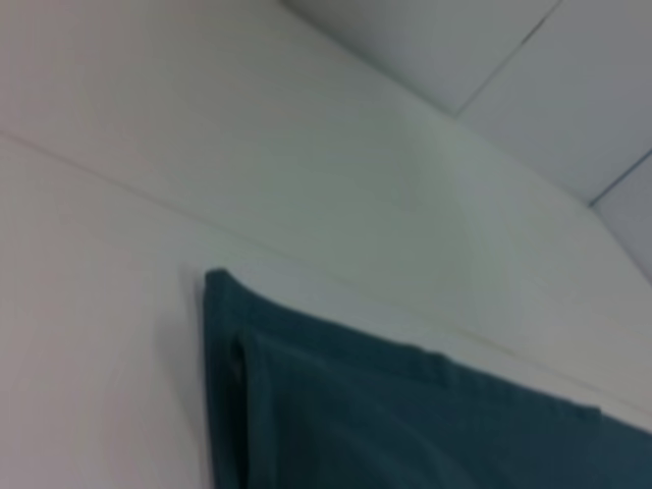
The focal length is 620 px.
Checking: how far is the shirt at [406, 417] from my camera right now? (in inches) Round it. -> Looks like 15 inches.
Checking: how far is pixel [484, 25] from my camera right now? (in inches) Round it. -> Looks like 38 inches.
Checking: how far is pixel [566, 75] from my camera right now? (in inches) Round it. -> Looks like 41 inches.
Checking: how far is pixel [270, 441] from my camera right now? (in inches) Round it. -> Looks like 11 inches.
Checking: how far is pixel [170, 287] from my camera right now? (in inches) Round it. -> Looks like 13 inches.
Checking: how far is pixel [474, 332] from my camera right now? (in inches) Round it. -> Looks like 20 inches.
